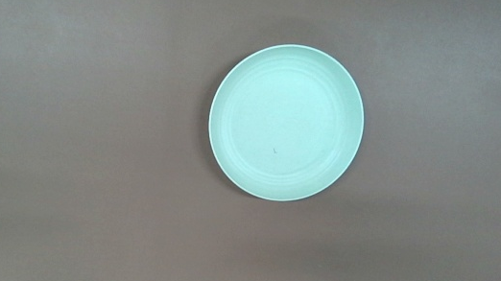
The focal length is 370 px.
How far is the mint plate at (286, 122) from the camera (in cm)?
53.6
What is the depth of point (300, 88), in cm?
54.6
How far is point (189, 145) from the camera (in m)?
0.571
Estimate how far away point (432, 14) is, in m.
0.524
